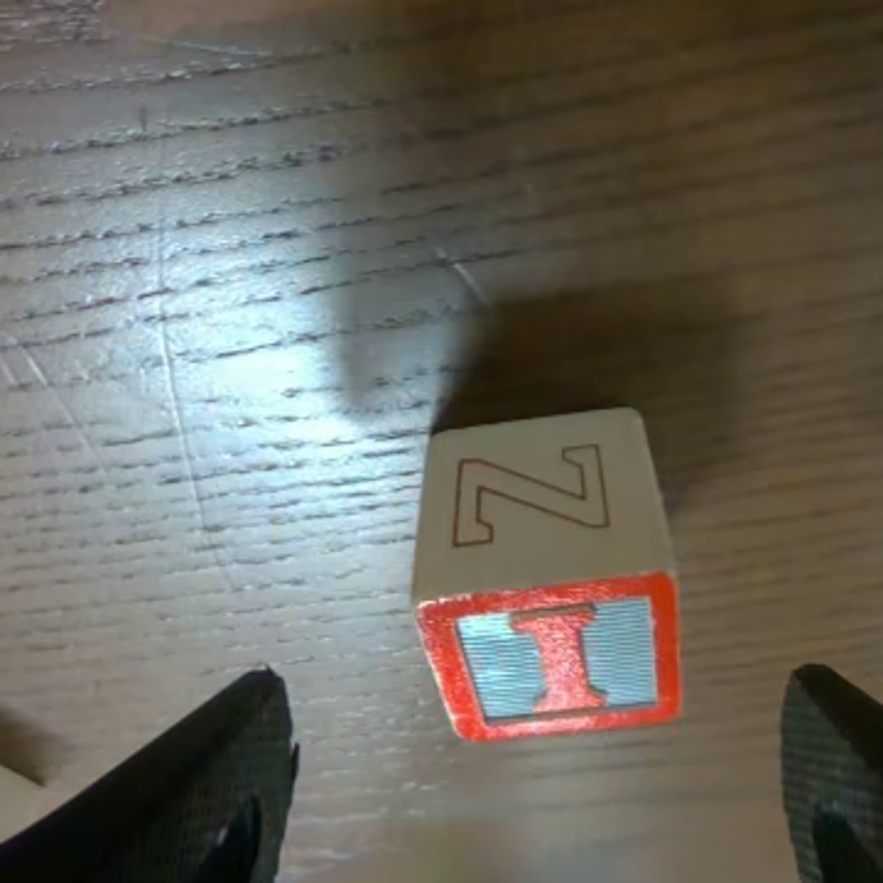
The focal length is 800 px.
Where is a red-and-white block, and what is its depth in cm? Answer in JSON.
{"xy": [545, 589], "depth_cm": 8.7}
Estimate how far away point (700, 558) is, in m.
0.127
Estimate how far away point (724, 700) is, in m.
0.152
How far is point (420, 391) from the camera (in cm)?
10.5
